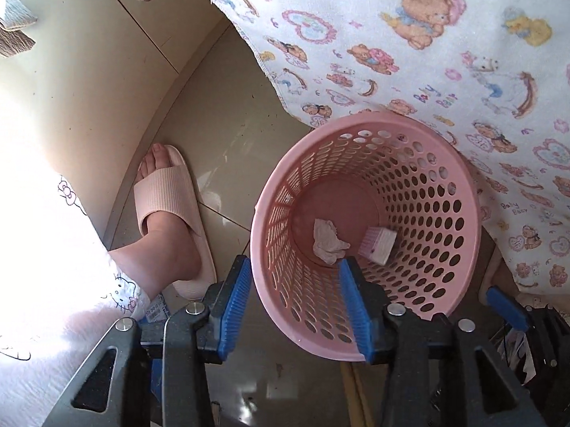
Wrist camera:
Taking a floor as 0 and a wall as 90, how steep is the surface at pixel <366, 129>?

approx. 80°

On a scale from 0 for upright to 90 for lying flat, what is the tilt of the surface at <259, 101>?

approx. 90°

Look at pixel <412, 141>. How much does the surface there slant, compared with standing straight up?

approx. 9°

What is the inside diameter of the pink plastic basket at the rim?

approx. 222 mm

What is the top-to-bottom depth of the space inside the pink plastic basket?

approx. 209 mm

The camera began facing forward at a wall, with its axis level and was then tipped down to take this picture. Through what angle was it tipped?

approx. 85°

